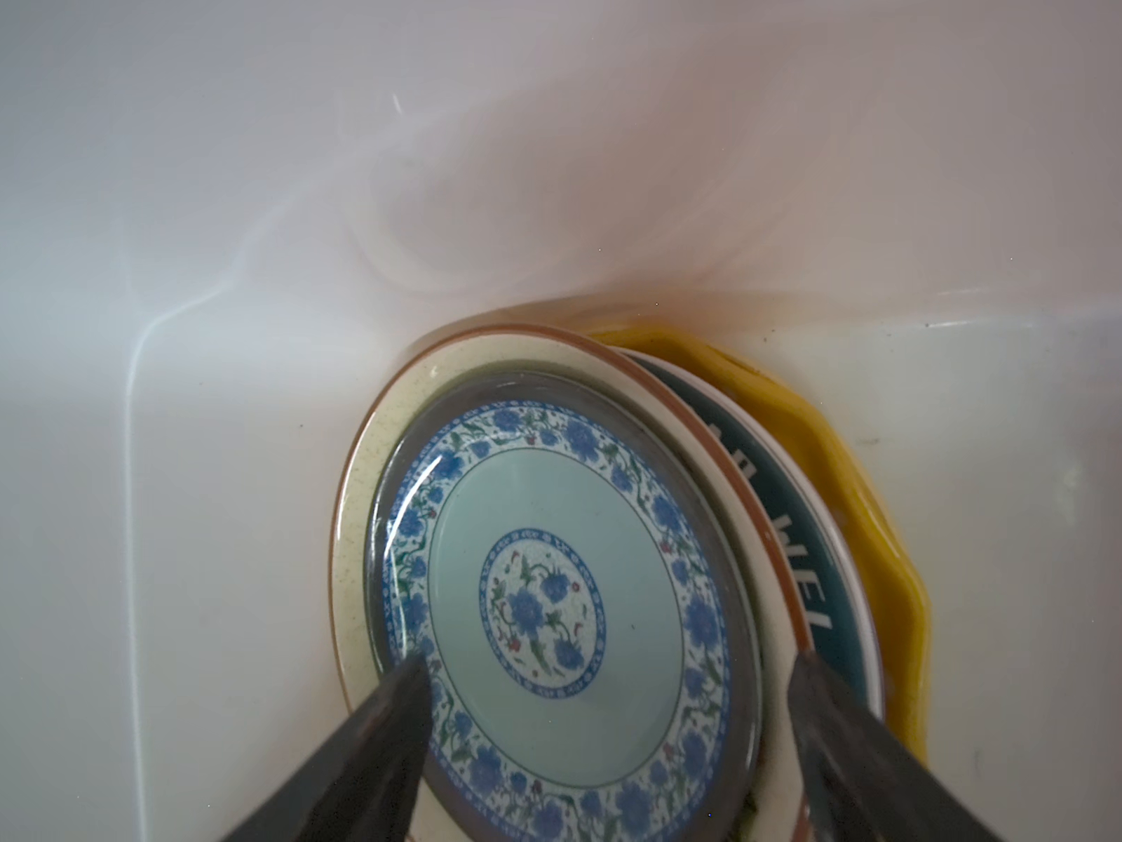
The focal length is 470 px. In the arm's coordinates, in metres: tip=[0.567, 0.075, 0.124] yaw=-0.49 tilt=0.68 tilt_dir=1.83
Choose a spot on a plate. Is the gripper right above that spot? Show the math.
Plate: pixel (810, 536)
Where the gripper would land: (681, 608)
Gap right in the picture ≈ 0.033 m
Gap up in the picture ≈ 0.022 m
Picture right, in the arm's axes = (cos(yaw), sin(yaw)) = (cos(-0.49), sin(-0.49)) = (0.882, -0.471)
Picture up, in the arm's axes = (-sin(yaw), cos(yaw)) = (0.471, 0.882)
Move = gap right · picture right + gap up · picture up = 0.033 · (0.882, -0.471) + 0.022 · (0.471, 0.882) = (0.039, 0.004) m
New position = tip + move = (0.567, 0.075) + (0.039, 0.004) = (0.606, 0.079) m
Length of the move = √(0.039² + 0.004²) = 0.039 m
Lined up (within 0.02 m)? 0.039 ≥ 0.02, so no
